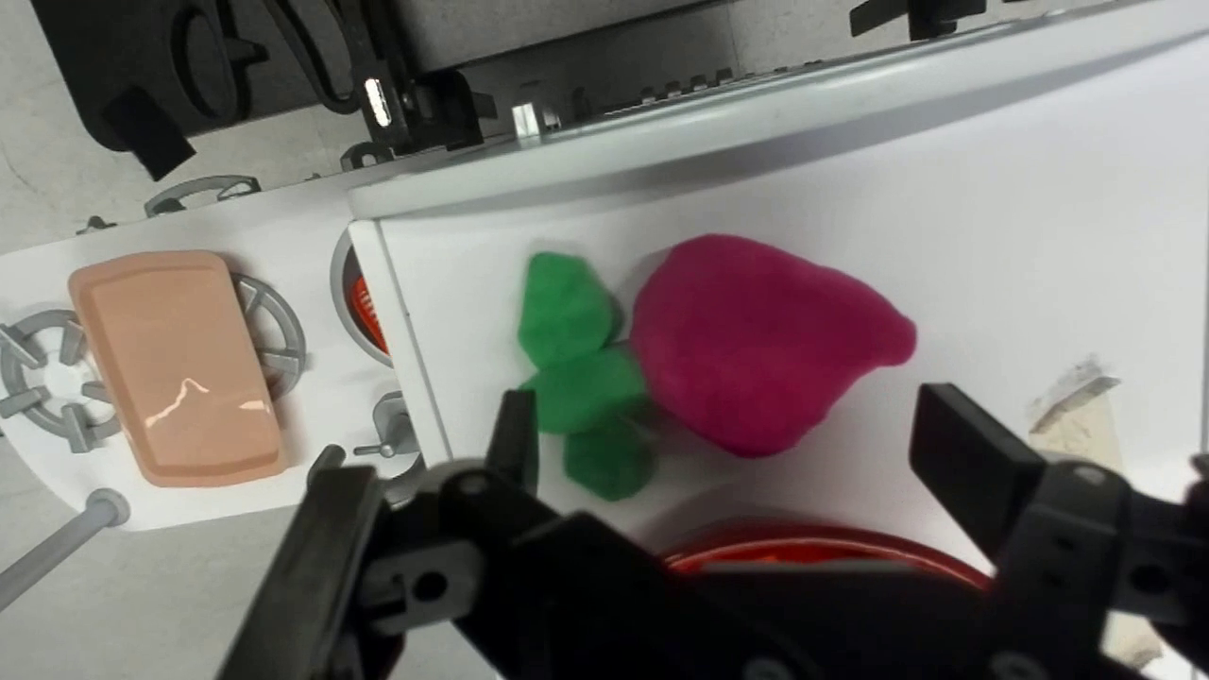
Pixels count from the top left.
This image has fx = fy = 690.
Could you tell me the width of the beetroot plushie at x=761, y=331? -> ~6 cm
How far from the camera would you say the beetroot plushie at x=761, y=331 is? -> ~17 cm
